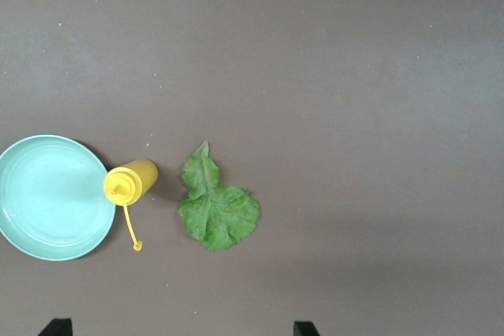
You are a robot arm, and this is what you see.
Prompt: From the fingertips, how far forward (along the gripper axis) is the green lettuce leaf located at 217,206?
Response: 16.8 inches

Prompt: The yellow squeeze bottle located at 129,181, relative to the gripper: left side or right side?
Response: left

Prompt: Figure out whether the green lettuce leaf located at 217,206 lies left or right of the hand.
Response: right

Prompt: I want to know how far the yellow squeeze bottle located at 129,181 is from the camera.
Response: 17.5 inches

